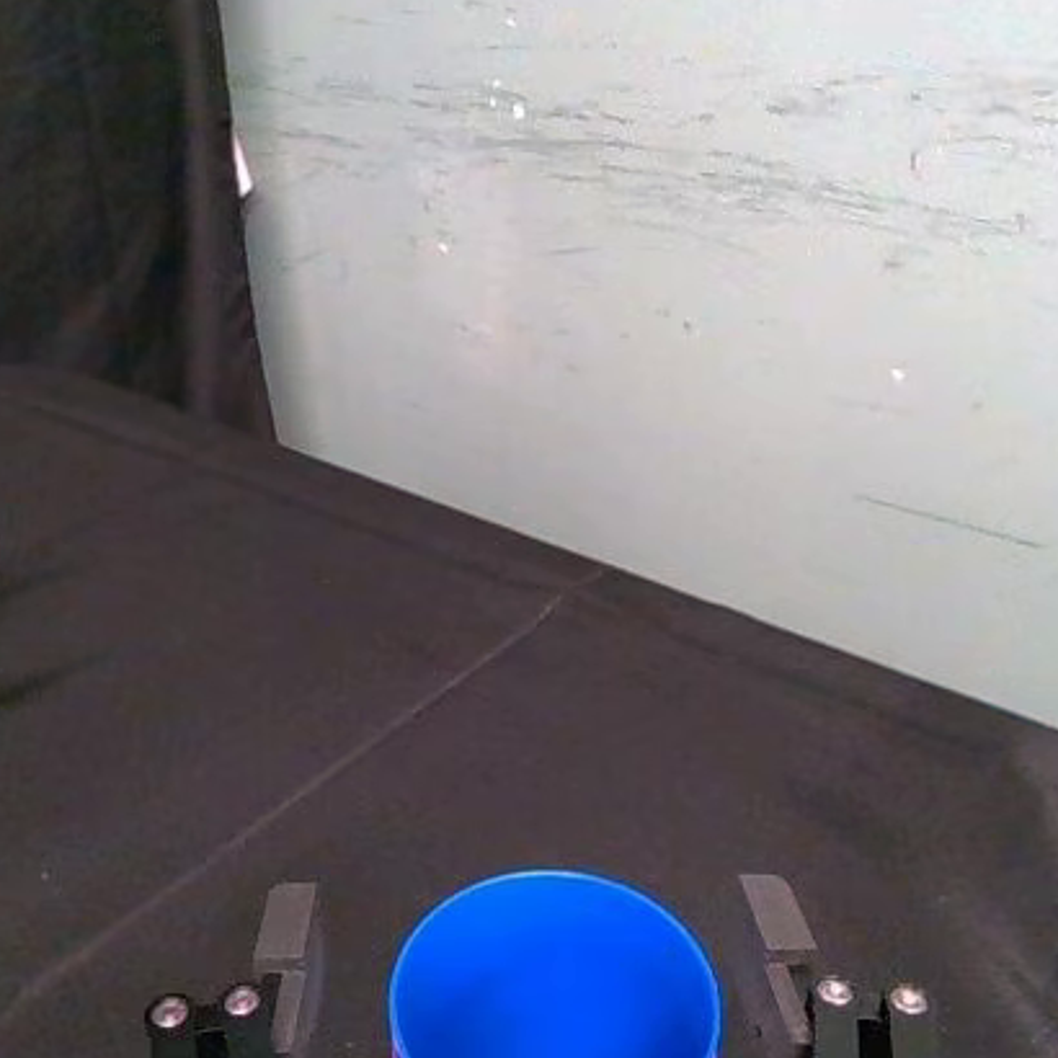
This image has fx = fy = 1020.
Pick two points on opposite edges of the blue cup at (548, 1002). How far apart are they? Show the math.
Actual span ≈ 6.5 cm
Edges: (388, 1004), (718, 1001)
Span in pixels = √((718 - 388)² + (1004 - 1001)²) = 330 px
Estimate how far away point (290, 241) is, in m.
0.986
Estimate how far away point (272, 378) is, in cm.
108.9
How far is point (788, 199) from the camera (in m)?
0.645
